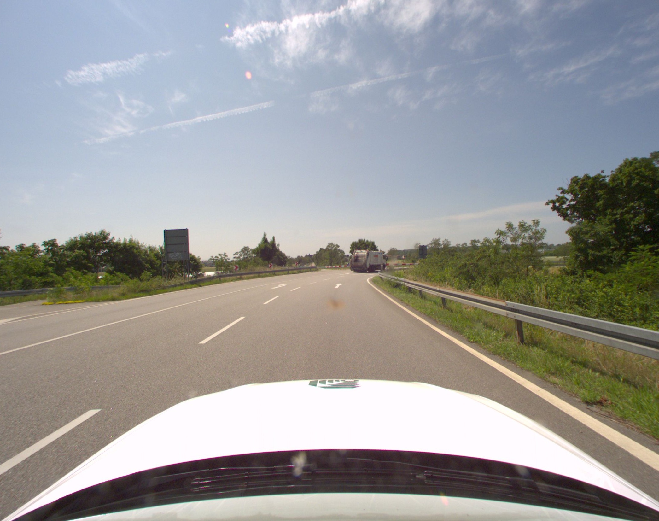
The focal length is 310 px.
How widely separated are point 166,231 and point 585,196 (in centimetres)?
4553

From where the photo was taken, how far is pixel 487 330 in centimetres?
618

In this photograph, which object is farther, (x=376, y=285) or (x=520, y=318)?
(x=376, y=285)

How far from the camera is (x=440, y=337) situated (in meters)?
6.23

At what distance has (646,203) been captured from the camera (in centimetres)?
3241

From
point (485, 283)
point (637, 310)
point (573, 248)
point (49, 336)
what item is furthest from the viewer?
point (573, 248)

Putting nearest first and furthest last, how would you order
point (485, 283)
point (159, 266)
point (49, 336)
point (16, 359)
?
point (16, 359) < point (49, 336) < point (485, 283) < point (159, 266)

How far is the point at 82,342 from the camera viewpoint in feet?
20.8

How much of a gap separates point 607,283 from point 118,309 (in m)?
16.4

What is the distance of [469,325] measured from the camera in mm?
6962

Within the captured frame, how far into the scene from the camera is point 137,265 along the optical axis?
39.1 metres

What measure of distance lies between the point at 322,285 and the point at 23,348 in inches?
690

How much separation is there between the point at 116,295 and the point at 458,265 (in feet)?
58.7

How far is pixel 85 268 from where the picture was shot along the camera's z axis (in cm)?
3213

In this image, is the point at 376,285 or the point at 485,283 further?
the point at 376,285

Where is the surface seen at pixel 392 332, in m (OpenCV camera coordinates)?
(1.39, 1.58, 6.79)

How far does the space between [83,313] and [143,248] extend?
1423 inches

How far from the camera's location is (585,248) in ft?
105

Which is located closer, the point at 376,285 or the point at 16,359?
the point at 16,359

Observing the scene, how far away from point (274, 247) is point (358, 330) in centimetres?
5018

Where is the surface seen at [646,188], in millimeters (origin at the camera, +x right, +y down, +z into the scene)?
(33184, -7391, 32099)

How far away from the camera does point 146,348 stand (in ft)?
18.8

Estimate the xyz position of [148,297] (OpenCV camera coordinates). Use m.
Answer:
(-9.52, 1.94, 16.02)
